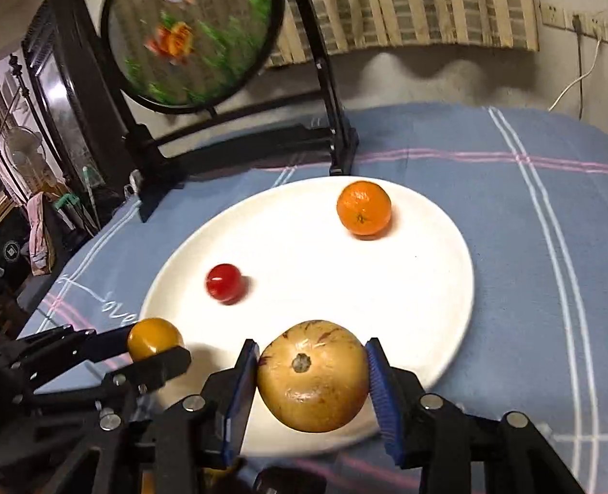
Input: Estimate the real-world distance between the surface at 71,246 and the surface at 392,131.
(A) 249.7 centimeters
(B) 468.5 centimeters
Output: A
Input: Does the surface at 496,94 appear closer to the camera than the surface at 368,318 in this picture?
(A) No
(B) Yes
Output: A
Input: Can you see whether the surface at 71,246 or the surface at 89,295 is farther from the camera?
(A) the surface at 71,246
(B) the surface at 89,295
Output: A
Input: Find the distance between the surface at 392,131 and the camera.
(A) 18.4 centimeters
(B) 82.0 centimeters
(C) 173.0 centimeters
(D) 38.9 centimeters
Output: D
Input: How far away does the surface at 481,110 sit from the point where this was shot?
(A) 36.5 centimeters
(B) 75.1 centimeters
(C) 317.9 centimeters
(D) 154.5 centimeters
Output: A
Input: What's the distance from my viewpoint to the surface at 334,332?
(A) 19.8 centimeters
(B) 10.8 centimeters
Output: B
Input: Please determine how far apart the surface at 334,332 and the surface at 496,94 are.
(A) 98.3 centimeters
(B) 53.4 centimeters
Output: A
